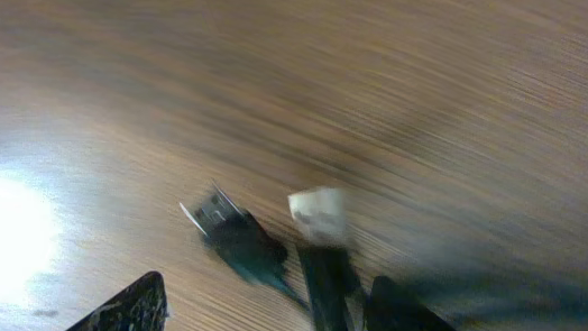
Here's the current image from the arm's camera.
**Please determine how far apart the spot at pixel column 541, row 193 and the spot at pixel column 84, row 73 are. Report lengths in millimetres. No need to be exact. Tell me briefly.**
Roughly 189 millimetres in a straight line.

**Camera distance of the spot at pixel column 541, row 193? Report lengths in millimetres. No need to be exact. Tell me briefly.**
145 millimetres, roughly.

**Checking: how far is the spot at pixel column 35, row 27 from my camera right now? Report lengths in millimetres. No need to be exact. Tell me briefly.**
Close to 144 millimetres.

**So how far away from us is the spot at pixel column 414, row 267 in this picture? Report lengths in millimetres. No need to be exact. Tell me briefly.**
150 millimetres, roughly.

